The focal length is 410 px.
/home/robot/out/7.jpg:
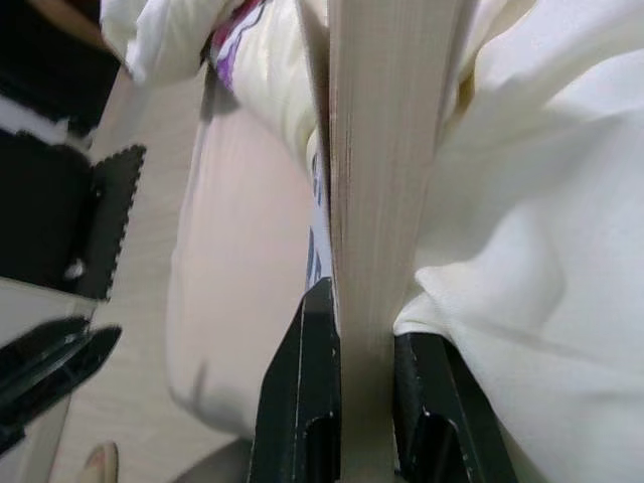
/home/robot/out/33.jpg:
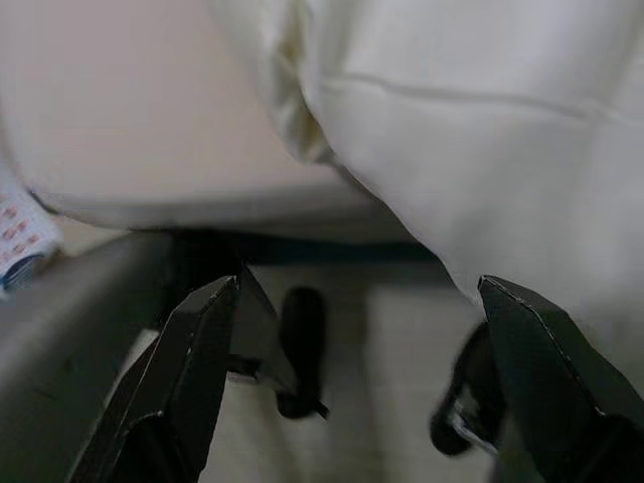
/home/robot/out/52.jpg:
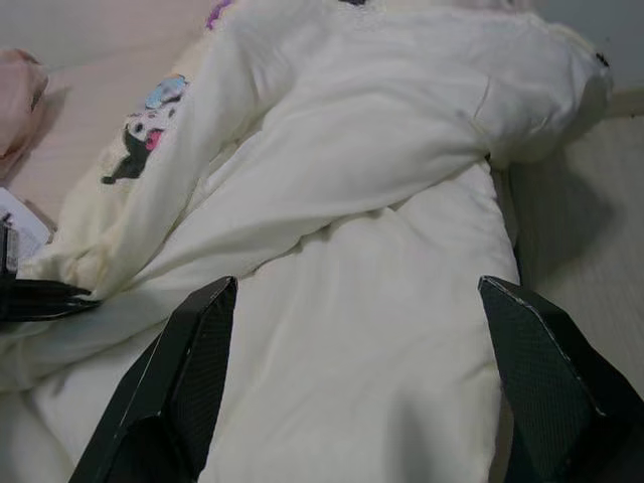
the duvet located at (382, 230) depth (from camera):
374 mm
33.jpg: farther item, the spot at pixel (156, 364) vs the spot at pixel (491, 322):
the spot at pixel (491, 322)
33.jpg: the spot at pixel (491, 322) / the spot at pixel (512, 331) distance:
11 mm
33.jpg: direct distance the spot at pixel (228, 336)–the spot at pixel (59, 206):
277 mm
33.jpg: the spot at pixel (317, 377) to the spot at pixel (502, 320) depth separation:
529 mm
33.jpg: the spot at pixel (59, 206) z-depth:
312 mm
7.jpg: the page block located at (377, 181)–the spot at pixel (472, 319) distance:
31 mm
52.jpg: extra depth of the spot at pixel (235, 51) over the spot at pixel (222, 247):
147 mm
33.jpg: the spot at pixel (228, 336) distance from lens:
102 mm
